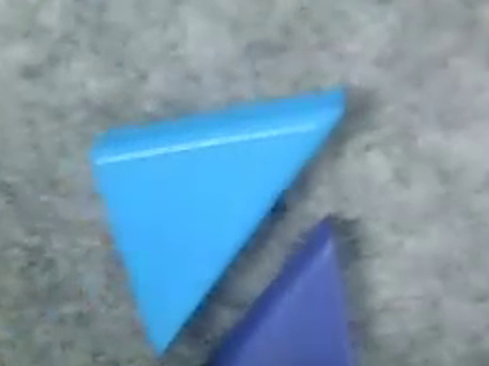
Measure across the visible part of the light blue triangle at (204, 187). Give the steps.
Physical size ≈ 2.3 cm
Edges: (127, 128), (257, 227)
Size in pixels = √((257 − 127)² + (227 − 128)²) = 163 px
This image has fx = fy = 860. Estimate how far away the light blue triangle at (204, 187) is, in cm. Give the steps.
Depth = focal length × physical size ÷ size in pixels = 860 × 2.3 ÷ 163 = 12.1 cm
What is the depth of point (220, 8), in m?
0.11
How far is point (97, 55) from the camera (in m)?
0.11
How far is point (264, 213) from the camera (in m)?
0.12
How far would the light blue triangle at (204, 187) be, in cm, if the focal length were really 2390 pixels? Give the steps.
Depth = focal length × physical size ÷ size in pixels = 2390 × 2.3 ÷ 163 = 33.7 cm
